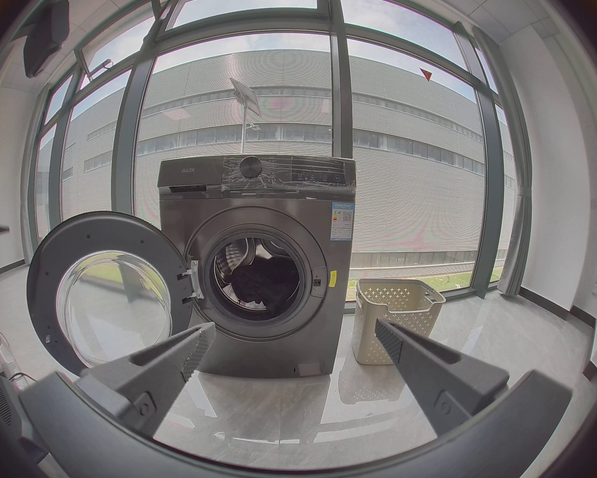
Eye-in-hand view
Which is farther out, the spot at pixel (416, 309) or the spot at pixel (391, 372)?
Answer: Looks like the spot at pixel (416, 309).
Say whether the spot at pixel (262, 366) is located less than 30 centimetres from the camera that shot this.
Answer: No
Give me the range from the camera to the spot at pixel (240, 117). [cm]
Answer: It's about 92.4 centimetres away.
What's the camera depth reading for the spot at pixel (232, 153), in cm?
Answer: The depth is 96.2 centimetres.
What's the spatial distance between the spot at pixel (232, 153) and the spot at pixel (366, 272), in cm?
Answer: Close to 116.4 centimetres.
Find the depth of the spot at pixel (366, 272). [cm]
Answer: It's roughly 112.9 centimetres from the lens.
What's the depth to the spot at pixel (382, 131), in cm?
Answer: Depth: 92.8 centimetres.
